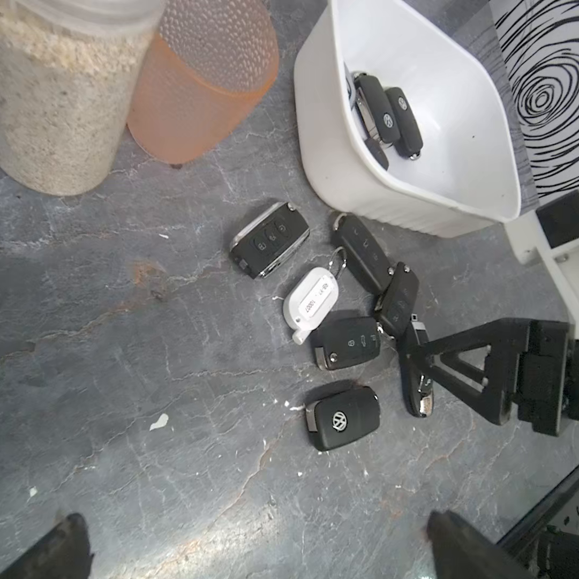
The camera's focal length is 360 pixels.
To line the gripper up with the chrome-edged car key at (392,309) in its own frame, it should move 11 cm to the right and 4 cm down.
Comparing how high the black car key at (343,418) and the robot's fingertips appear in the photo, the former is higher.
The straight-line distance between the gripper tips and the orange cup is 17 cm.
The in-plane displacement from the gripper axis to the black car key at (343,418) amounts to 6 cm to the right and 8 cm down.
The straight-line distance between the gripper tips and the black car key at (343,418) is 17 cm.
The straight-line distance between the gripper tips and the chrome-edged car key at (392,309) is 25 cm.
